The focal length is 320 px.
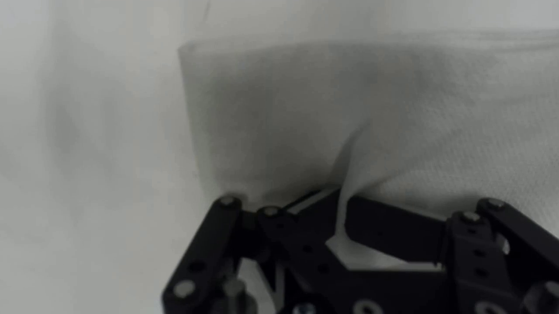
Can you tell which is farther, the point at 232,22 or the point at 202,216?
the point at 202,216

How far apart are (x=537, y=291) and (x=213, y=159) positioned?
13.6 centimetres

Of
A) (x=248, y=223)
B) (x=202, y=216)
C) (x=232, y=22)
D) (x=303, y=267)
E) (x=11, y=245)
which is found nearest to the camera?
(x=303, y=267)

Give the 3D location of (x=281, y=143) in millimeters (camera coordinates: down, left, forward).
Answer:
(-7, 0, 155)

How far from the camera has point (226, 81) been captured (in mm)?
149

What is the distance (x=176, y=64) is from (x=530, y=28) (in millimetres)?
161

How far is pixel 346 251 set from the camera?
96mm

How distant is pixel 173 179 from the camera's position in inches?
7.13

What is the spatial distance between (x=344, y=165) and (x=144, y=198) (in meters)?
0.117

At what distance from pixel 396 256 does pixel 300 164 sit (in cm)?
6.6

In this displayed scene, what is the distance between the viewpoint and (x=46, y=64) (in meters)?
0.172

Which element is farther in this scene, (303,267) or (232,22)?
(232,22)

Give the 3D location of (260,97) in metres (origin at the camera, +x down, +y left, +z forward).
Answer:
(-0.028, 0.010, 0.149)

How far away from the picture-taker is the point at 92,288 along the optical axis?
213 millimetres

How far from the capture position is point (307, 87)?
0.145m

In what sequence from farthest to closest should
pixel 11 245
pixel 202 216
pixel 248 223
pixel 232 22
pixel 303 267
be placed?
pixel 11 245, pixel 202 216, pixel 232 22, pixel 248 223, pixel 303 267

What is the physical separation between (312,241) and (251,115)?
0.071 meters

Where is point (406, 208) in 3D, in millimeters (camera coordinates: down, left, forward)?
(20, -50, 129)

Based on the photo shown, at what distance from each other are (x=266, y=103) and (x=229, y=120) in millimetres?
20

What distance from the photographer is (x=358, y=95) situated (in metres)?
0.143

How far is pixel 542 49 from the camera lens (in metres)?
0.129

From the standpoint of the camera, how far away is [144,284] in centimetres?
20.7

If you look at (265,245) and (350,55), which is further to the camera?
(350,55)
